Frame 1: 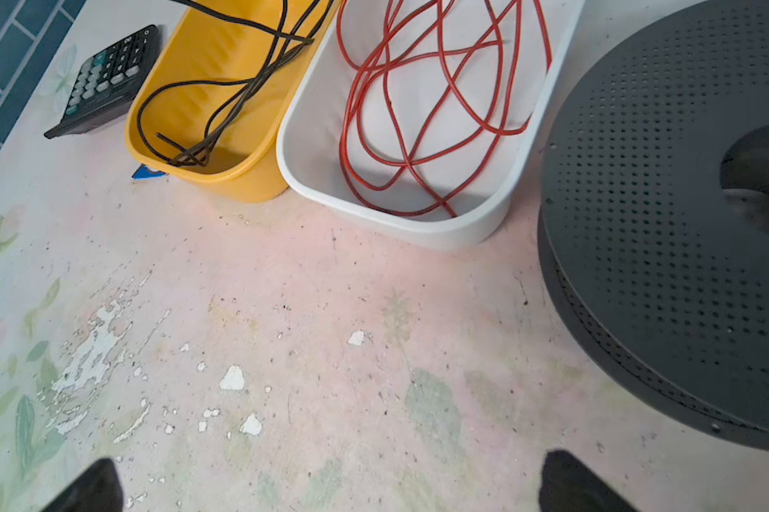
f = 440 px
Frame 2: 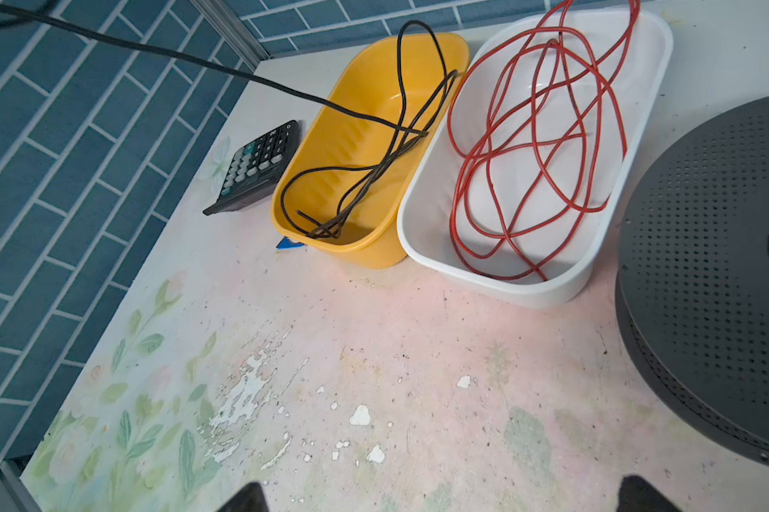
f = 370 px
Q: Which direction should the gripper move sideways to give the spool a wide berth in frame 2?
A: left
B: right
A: A
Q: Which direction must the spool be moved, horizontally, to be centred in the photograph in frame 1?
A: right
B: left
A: B
